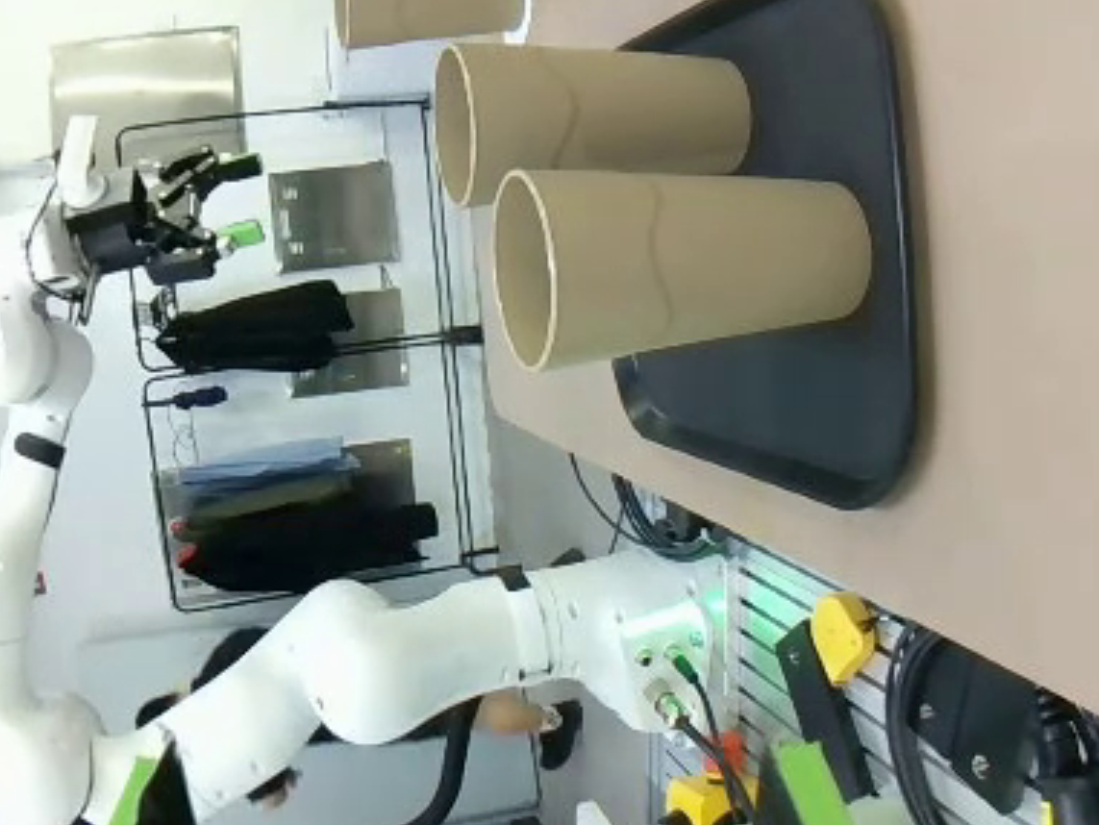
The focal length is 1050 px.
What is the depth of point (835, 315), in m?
0.464
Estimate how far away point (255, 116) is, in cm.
408.8
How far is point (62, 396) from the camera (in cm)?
91.4
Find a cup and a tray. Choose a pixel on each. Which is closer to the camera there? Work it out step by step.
Cup: at (610, 263), depth ≈ 40.2 cm
Tray: at (809, 411), depth ≈ 51.7 cm
Depths: 40.2 < 51.7
Closer: cup
